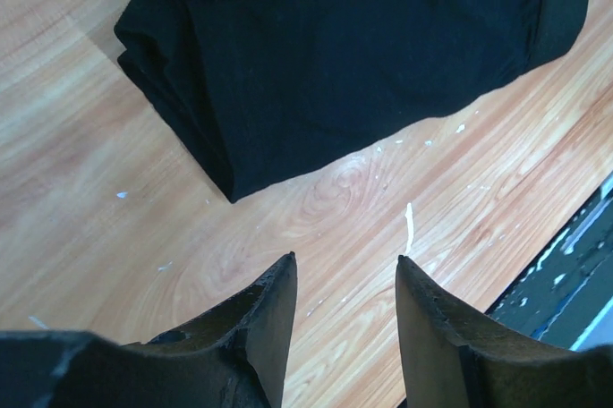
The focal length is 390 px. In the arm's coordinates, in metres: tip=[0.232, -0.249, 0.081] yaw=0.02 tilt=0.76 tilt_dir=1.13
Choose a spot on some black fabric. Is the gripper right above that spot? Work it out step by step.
Black fabric: pixel (280, 80)
Spot straight below the gripper: (294, 222)
Error right in the picture: about -0.012 m
Error up in the picture: about 0.071 m
Picture right, in the arm's axes = (cos(yaw), sin(yaw)) = (cos(0.02), sin(0.02)) = (1.000, 0.020)
Picture up, in the arm's axes = (-sin(yaw), cos(yaw)) = (-0.020, 1.000)
Move = error right * picture right + error up * picture up = -0.012 * (1.000, 0.020) + 0.071 * (-0.020, 1.000) = (-0.013, 0.071) m
Goal = tip + move = (0.232, -0.249) + (-0.013, 0.071) = (0.219, -0.178) m
Length of the move = sqrt((-0.013)^2 + 0.071^2) = 0.072 m
Lined up (within 0.02 m)? 0.072 >= 0.02, so no
